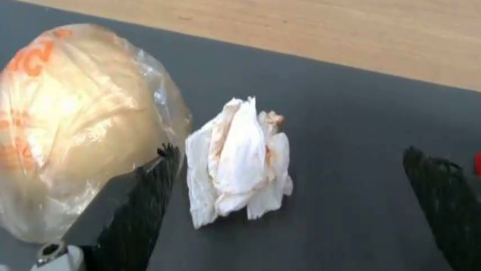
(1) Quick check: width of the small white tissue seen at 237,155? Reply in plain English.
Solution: About 55 mm, judging by the image.
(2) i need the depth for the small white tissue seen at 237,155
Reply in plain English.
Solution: Approximately 141 mm.
